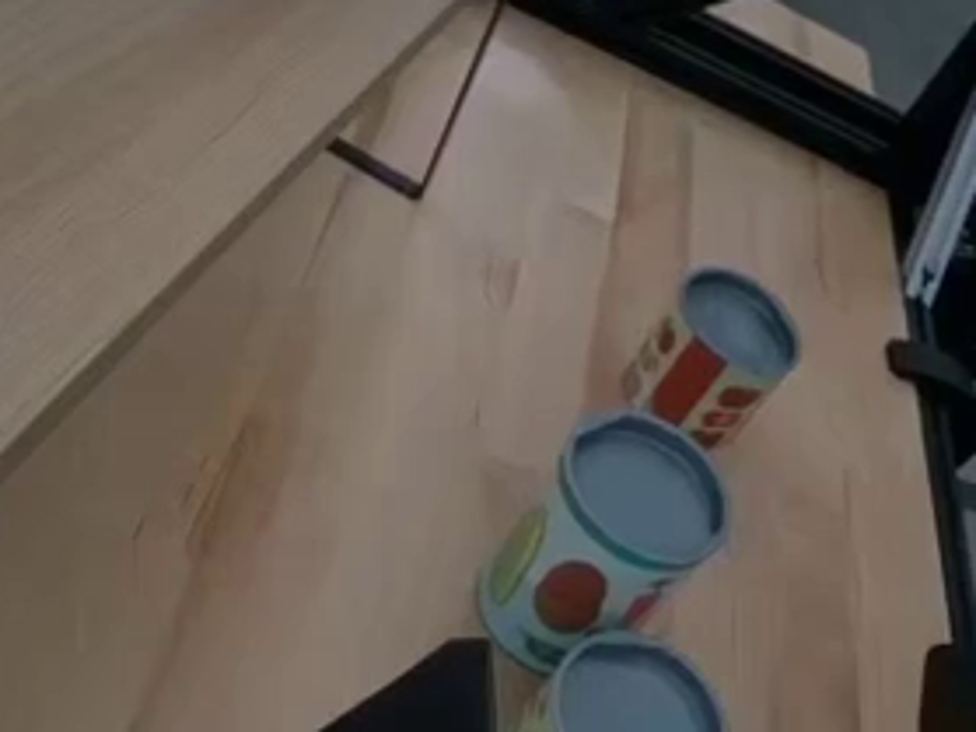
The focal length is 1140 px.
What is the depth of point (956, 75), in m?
0.727
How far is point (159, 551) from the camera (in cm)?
38.5
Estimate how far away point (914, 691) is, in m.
0.511
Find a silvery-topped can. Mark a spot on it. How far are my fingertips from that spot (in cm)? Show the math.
Where the fingertips would meet: at (731, 708), depth ~ 11.0 cm
Silvery-topped can: at (631, 516), depth ~ 38.6 cm
Ahead = object depth - fingertip depth = 38.6 - 11.0 = 27.6 cm
Right of the fingertips ~ -0.8 cm
Down from the fingertips ~ -1.7 cm
Total distance = sqrt(ahead**2 + right**2 + down**2) = sqrt(27.6**2 + (-0.8)**2 + (-1.7)**2) = 27.7 cm
